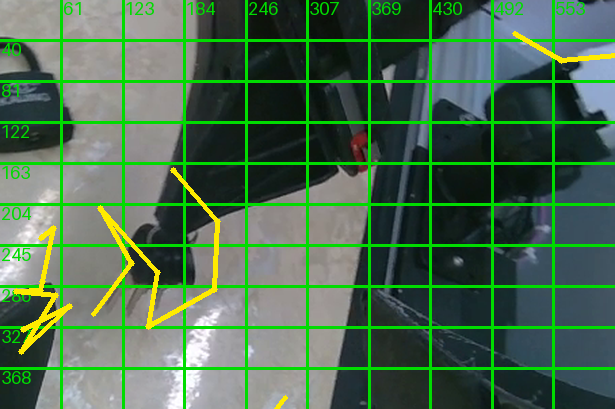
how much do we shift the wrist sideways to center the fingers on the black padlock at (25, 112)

12.8 cm left

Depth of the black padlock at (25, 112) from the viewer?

34.5 cm

